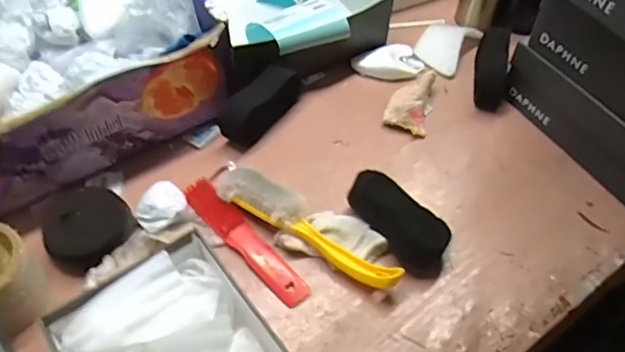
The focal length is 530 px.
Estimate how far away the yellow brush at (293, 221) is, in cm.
58.5
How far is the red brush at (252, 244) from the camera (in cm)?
59.5
